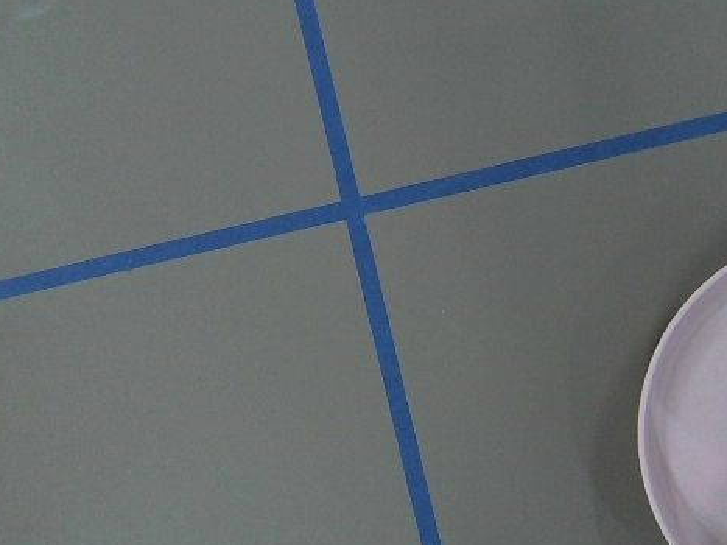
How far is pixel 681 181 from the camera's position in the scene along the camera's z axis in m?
0.380

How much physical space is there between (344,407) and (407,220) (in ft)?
0.342

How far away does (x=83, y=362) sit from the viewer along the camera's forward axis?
38.7 cm

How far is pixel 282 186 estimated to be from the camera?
1.267 feet

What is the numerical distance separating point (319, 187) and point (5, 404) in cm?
20.3

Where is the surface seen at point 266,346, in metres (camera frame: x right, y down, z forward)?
(-0.051, 0.039, 0.384)

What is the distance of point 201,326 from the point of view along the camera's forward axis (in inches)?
15.18

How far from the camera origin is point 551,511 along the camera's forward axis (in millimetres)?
377

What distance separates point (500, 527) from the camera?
37.8 cm

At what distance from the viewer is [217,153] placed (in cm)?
38.8

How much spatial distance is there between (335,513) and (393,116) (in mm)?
212

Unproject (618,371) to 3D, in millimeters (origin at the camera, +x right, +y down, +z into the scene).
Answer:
(135, 52, 378)

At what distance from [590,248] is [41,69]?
309 millimetres

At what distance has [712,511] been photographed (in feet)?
1.197

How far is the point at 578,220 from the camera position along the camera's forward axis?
0.381m

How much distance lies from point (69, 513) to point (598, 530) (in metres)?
0.279

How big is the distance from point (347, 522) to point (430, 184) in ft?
0.602

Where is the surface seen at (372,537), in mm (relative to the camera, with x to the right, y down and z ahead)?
(5, 139, 380)
